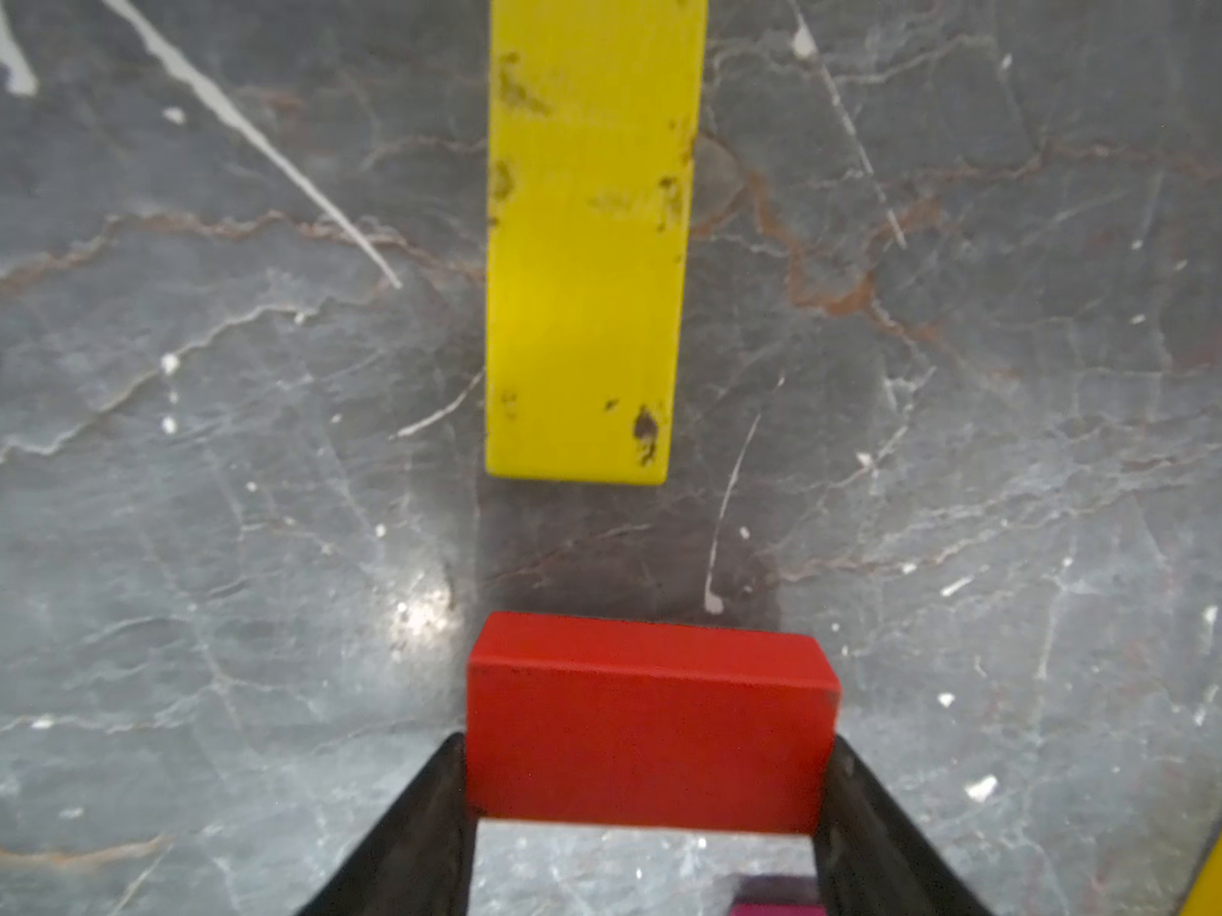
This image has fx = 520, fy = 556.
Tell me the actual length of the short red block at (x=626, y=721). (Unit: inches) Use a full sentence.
The real-world length of the short red block at (x=626, y=721) comes to approximately 2.4 inches.
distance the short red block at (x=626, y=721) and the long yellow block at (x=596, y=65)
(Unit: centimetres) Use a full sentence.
The 3D distance between the short red block at (x=626, y=721) and the long yellow block at (x=596, y=65) comes to 9.1 centimetres.
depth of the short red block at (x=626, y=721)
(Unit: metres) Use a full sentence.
The z-distance from the camera to the short red block at (x=626, y=721) is 0.087 metres.
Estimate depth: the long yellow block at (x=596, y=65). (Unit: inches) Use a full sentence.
Relative to the camera, the long yellow block at (x=596, y=65) sits at a depth of 2.7 inches.
